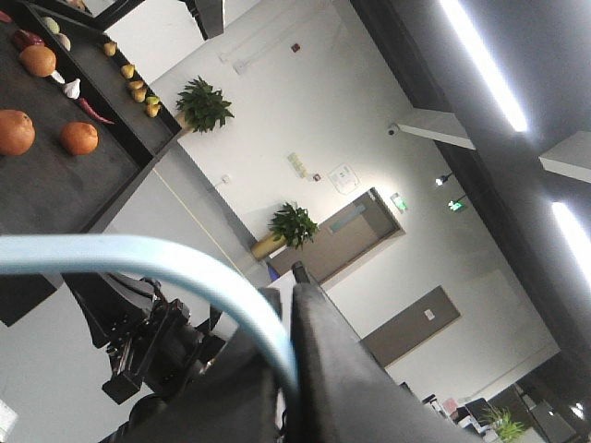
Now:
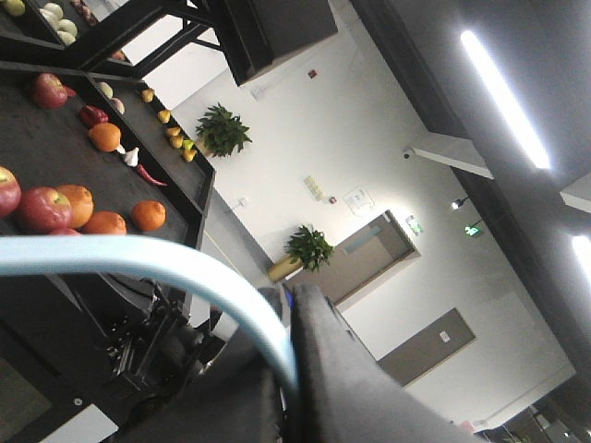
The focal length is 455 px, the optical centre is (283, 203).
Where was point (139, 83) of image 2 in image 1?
[101, 35]
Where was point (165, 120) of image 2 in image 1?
[129, 75]
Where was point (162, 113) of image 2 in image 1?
[125, 68]
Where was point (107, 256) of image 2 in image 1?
on the gripper
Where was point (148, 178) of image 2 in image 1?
[92, 113]
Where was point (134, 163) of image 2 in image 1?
[75, 95]
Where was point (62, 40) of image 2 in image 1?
out of view
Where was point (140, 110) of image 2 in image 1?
[98, 59]
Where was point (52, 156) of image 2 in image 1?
out of view
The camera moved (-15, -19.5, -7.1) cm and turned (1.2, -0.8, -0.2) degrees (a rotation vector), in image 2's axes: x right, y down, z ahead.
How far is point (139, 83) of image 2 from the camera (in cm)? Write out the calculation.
Match in image 1: (101, 35)
Lens distortion: small
Corrected for the turn = (101, 35) rotated by (-1.2, 0.8, 0.2) degrees = (110, 46)
Parallax in y = 46 − 83 = -37 px
Pixels from centre = 46 − 203 = -157 px
Depth = (focal length × move down − pixels from centre × move ahead) ÷ parallax = (455 × (-19.5) − (-157) × (-7.1)) ÷ (-37) = (-8872.5 − 1114.7) ÷ (-37) = -9987.2 ÷ (-37) = 269.9 cm
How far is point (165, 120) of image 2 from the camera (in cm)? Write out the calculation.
Match in image 1: (129, 75)
Lens distortion: small
Corrected for the turn = (129, 75) rotated by (-1.2, 0.8, 0.2) degrees = (137, 85)
Parallax in y = 85 − 120 = -35 px
Pixels from centre = 85 − 203 = -118 px
Depth = (focal length × move down − pixels from centre × move ahead) ÷ parallax = (455 × (-19.5) − (-118) × (-7.1)) ÷ (-35) = (-8872.5 − 837.8) ÷ (-35) = -9710.3 ÷ (-35) = 277.4 cm
